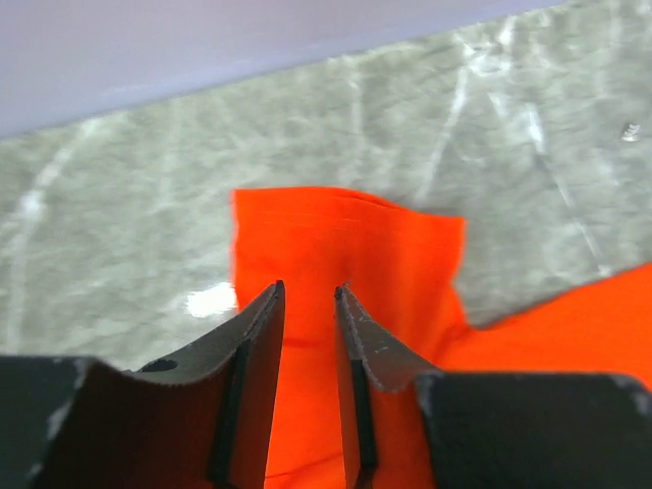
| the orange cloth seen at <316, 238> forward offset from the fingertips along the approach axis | 72mm |
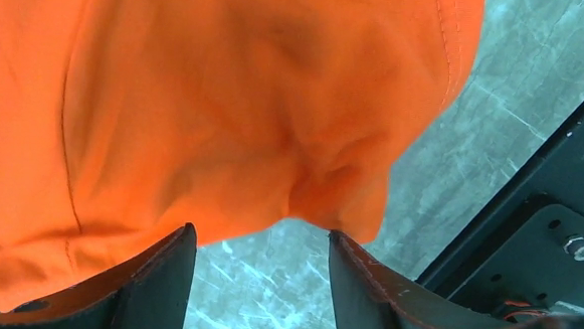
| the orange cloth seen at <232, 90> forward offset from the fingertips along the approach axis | 43mm |
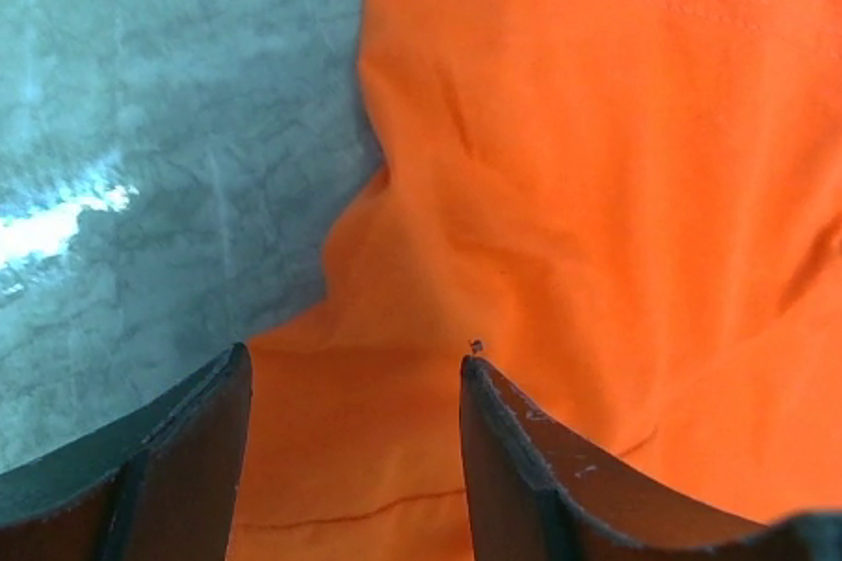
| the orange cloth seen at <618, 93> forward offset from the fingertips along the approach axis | 78mm |
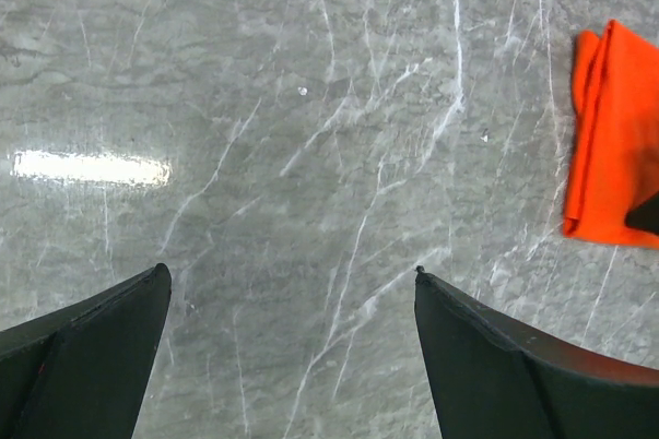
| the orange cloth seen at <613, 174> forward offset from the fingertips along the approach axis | 242mm |
